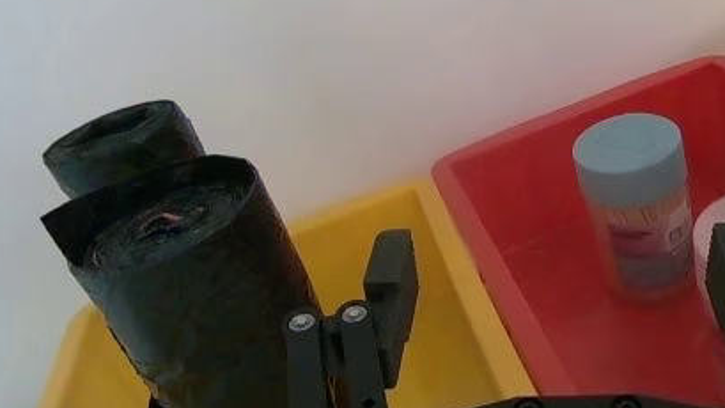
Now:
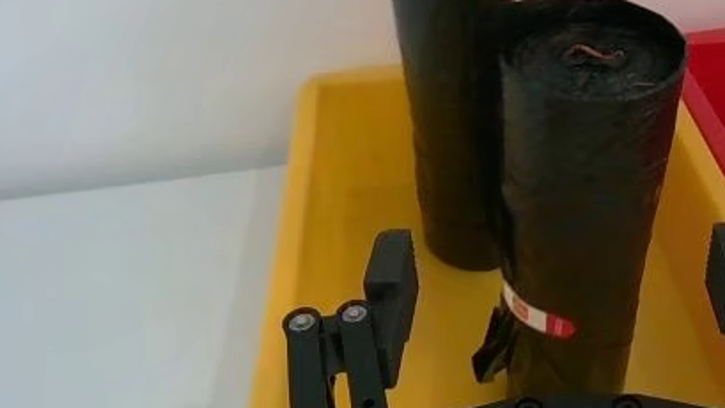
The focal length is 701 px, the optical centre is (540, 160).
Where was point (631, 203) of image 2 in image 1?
[258, 358]
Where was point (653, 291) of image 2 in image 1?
out of view
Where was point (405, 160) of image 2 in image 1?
hidden
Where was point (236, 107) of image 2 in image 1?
[35, 357]
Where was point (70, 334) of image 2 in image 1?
out of view
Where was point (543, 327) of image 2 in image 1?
out of view
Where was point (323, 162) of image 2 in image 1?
[99, 392]
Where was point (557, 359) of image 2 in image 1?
out of view
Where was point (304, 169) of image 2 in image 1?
out of view
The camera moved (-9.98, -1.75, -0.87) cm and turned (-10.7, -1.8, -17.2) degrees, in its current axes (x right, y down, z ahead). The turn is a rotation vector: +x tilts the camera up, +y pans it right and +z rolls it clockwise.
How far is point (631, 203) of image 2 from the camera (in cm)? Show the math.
In image 1: (258, 358)
Lens distortion: small
With the camera's turn undone = (258, 358) rotated by (10.7, 1.8, 17.2) degrees = (264, 138)
Parallax in x = 264 − 631 = -367 px
Pixels from centre = 264 − 540 = -276 px
Depth = (focal length × move right − pixels from centre × move ahead) ÷ parallax = (701 × (-9.98) − (-276) × (-0.87)) ÷ (-367) = (-6995.98 − 240.12) ÷ (-367) = -7236.1 ÷ (-367) = 19.7 cm
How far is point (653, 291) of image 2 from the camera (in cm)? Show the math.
In image 1: out of view, so can't triangulate
Depth ≈ 34.5 cm
